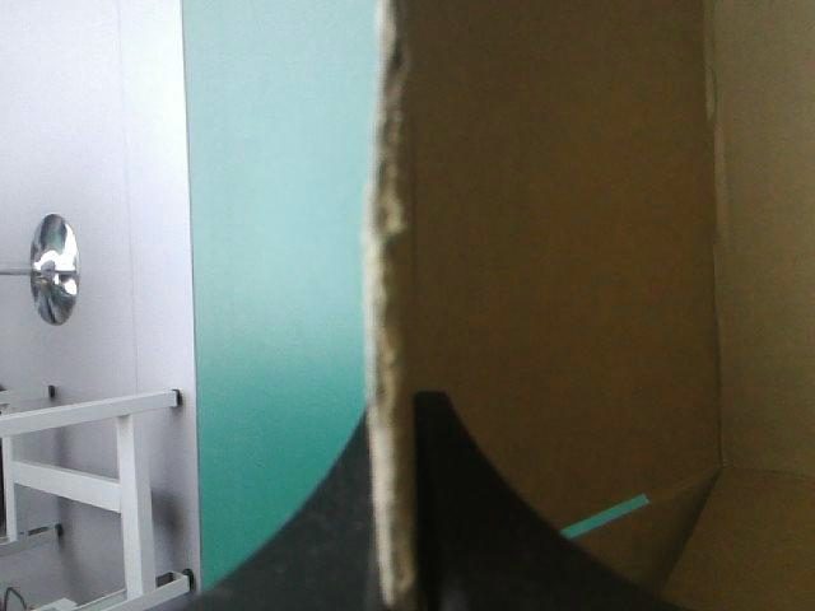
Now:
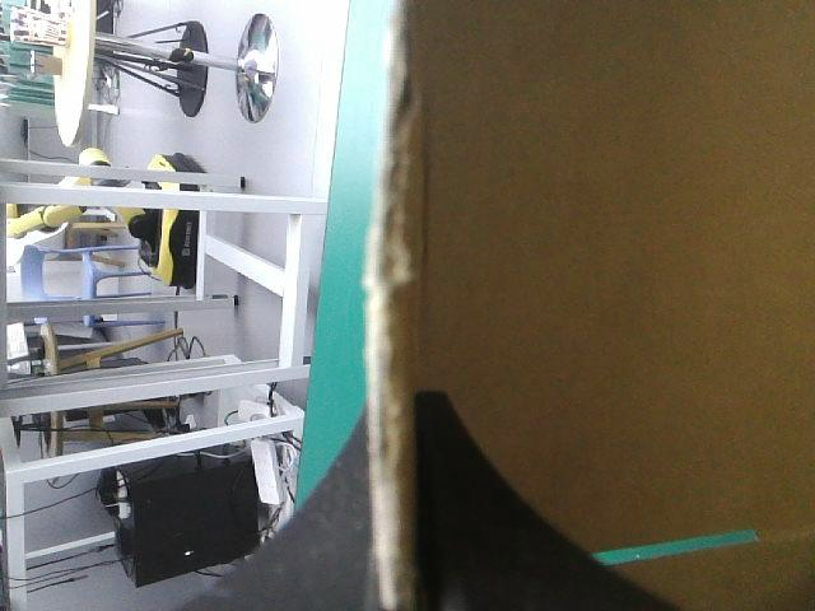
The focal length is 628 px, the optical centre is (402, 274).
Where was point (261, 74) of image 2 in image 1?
[61, 273]
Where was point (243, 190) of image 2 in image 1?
[54, 401]
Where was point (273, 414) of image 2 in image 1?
out of view
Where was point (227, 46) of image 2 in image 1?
[15, 252]
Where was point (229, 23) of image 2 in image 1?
[17, 229]
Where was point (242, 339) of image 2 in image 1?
[74, 577]
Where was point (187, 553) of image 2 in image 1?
out of view
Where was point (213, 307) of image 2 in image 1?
[31, 546]
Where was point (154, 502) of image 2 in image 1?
out of view
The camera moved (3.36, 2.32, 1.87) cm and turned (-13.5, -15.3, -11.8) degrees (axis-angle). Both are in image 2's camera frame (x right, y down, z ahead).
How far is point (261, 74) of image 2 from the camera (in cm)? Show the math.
Same point in image 1: (61, 273)
Lens distortion: small
Corrected for the turn = (61, 273) rotated by (13.5, 15.3, 11.8) degrees = (267, 80)
Disparity in x = 267 - 261 = 6 px, too small to triangulate
Estimated depth ≈ 277.2 cm
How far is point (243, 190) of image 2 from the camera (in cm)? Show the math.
Same point in image 1: (54, 401)
Lens distortion: small
Corrected for the turn = (54, 401) rotated by (13.5, 15.3, 11.8) degrees = (248, 197)
Disparity in y = 197 - 190 = 7 px, too small to triangulate
Estimated depth ≈ 295.5 cm
